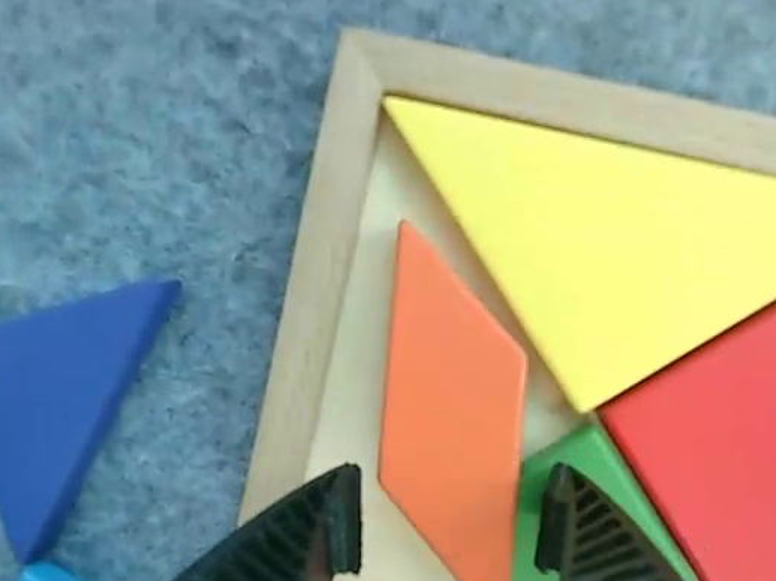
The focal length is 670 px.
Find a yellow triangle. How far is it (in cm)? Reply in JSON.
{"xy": [617, 253], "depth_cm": 12.4}
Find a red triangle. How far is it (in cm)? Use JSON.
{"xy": [766, 464], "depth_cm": 12.4}
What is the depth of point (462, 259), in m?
0.13
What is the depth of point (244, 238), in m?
0.14
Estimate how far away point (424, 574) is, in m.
0.14
